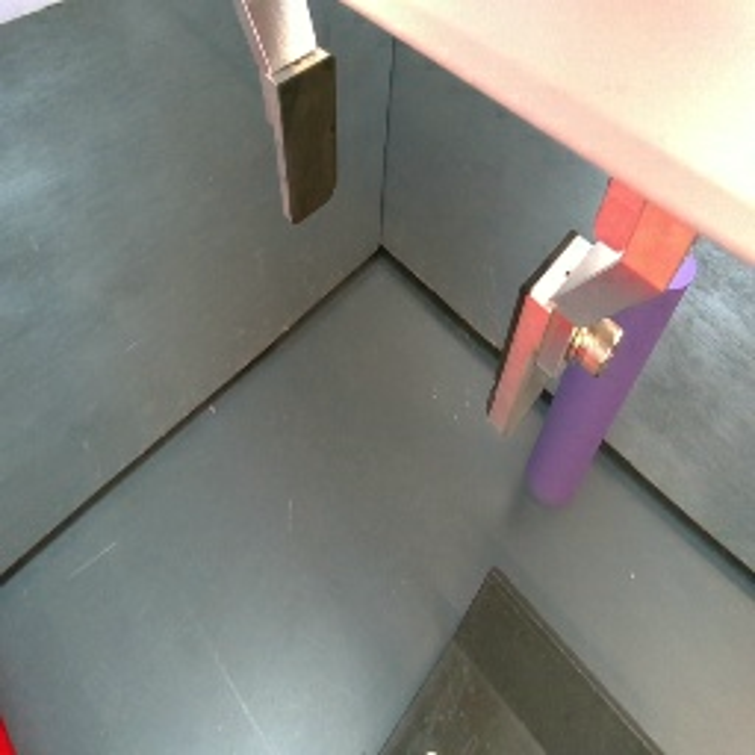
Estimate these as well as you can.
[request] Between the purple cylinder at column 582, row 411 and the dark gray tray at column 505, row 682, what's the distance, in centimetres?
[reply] 11.6 cm
